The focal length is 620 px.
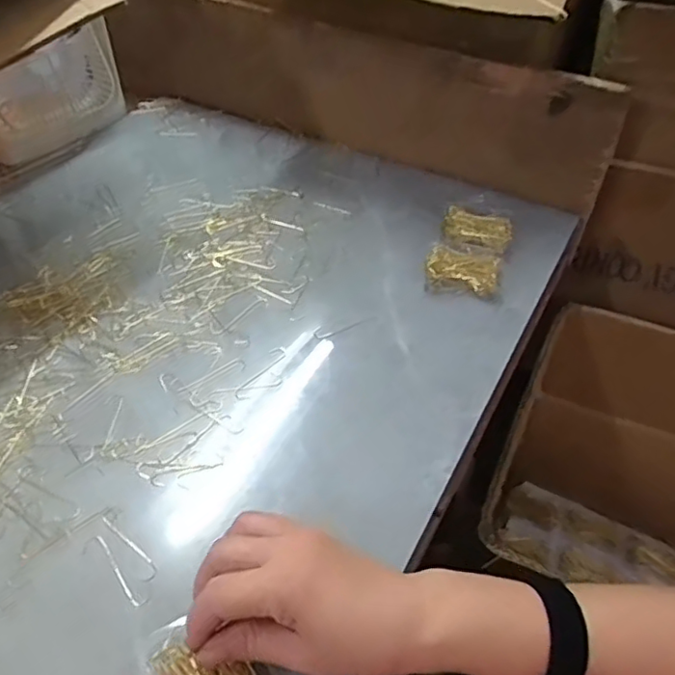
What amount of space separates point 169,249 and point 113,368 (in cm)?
17.2

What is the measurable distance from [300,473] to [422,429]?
0.342ft

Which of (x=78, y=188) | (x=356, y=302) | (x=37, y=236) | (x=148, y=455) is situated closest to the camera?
(x=148, y=455)

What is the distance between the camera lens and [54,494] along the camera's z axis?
0.44 meters

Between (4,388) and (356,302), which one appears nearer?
(4,388)

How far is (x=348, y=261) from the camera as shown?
2.074 feet

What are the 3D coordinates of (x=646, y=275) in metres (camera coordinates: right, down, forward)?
(0.389, -0.078, 0.777)

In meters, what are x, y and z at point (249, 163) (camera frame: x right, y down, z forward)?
(-0.112, -0.221, 0.783)

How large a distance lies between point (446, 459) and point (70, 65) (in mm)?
715

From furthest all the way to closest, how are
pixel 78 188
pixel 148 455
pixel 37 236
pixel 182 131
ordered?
pixel 182 131, pixel 78 188, pixel 37 236, pixel 148 455

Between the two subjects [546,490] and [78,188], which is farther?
[546,490]

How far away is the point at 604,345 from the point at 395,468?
39.3 centimetres

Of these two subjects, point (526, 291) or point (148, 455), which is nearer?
point (148, 455)

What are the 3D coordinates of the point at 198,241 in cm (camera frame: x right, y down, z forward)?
(-14.9, -10.2, 65.9)

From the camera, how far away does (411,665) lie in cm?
32.3

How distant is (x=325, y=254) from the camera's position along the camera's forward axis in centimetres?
64.4

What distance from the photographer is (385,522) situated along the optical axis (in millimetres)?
426

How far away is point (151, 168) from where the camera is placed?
2.540 ft

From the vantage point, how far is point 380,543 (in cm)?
41.7

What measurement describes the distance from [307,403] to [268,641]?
0.20 meters

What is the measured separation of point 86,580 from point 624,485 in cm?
72.6

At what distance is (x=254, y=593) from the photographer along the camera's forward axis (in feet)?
1.05

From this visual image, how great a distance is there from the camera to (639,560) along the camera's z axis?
2.835ft
